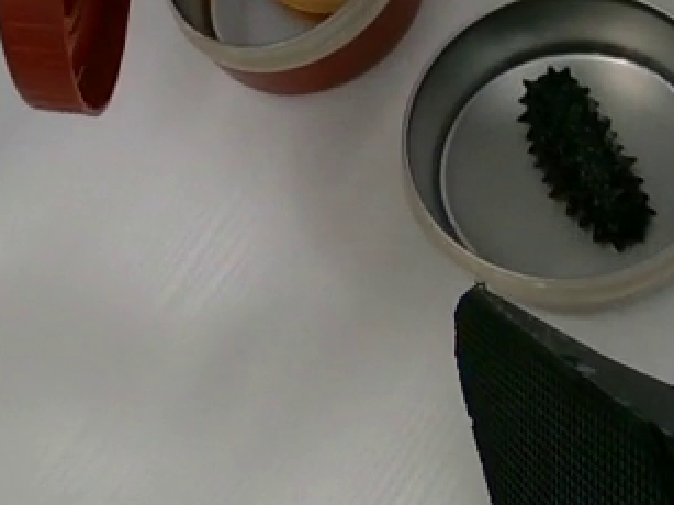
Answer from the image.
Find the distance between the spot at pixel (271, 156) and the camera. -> 40.0 cm
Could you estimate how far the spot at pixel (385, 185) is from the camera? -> 38.0 cm
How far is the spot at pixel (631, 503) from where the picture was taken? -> 9.6 cm
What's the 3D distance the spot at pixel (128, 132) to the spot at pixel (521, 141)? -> 19.3 cm
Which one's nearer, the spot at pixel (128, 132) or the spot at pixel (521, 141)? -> the spot at pixel (521, 141)
